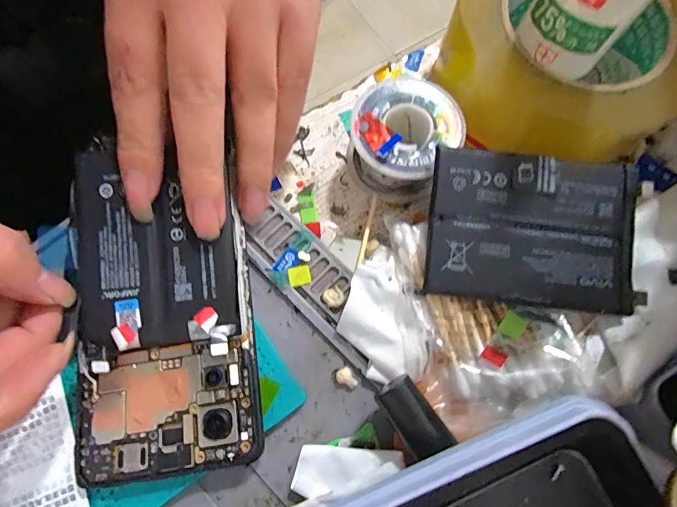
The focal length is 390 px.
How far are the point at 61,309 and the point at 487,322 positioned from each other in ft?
0.59

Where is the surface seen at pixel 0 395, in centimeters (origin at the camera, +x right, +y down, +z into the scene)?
(-10.9, 4.6, 12.1)

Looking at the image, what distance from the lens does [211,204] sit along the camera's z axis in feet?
0.53

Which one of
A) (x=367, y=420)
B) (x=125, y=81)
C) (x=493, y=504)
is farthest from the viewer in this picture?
(x=367, y=420)

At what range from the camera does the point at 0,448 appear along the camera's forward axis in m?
0.15

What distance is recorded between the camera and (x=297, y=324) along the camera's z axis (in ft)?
0.59

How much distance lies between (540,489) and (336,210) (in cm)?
14.2

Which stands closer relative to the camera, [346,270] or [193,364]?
[193,364]

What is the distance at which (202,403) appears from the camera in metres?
0.16

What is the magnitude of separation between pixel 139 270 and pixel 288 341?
0.237ft

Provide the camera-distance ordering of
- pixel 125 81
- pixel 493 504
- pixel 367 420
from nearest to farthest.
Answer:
pixel 493 504, pixel 125 81, pixel 367 420

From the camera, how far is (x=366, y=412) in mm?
169

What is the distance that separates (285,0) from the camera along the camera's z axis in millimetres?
150

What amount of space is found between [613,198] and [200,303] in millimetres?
183

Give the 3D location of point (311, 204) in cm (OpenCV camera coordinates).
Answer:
(-1.4, -2.5, 20.3)

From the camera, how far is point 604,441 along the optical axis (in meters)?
0.12

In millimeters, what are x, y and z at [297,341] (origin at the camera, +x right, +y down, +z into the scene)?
(-19, 41, 178)

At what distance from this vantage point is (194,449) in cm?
15.2

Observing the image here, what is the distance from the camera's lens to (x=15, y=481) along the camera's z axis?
151mm

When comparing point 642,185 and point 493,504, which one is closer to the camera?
point 493,504

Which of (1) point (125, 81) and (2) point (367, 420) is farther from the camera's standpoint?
(2) point (367, 420)

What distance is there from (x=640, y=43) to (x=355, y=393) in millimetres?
228

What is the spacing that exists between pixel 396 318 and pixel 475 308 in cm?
3.4
